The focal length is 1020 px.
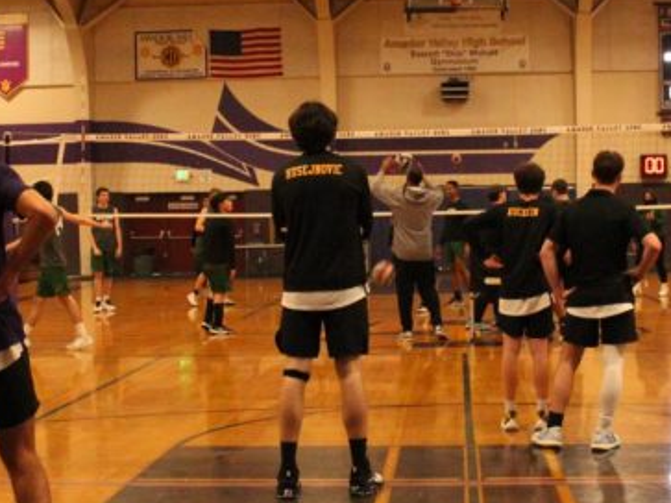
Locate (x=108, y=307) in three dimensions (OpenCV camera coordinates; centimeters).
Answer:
(-336, 83, 1528)

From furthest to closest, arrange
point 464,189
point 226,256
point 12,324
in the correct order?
1. point 464,189
2. point 226,256
3. point 12,324

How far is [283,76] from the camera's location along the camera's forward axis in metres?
23.0

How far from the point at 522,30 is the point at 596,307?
58.4 feet

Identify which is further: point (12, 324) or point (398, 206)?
point (398, 206)

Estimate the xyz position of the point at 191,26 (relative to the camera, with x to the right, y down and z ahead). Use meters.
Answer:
(-3.26, -5.11, 23.25)

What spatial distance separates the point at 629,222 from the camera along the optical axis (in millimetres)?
5716

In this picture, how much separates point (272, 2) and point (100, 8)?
3.85 meters

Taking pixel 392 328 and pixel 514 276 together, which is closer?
pixel 514 276

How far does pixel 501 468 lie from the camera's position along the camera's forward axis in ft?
17.8

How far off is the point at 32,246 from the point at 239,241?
19356 millimetres

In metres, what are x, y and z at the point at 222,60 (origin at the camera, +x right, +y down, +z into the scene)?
(-2.54, -4.33, 23.13)

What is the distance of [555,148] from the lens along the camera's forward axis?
22.3 m

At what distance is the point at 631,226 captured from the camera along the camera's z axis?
225 inches

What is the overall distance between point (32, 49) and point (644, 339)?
17172 millimetres

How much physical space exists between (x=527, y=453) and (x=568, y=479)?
60 cm

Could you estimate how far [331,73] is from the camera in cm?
2233

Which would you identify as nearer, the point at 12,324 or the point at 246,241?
the point at 12,324

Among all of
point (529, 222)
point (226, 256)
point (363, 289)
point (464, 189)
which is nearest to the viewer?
point (363, 289)

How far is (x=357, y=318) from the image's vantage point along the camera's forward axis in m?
4.87

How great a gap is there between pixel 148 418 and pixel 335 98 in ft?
52.7

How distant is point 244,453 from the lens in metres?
5.98

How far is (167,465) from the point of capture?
226 inches
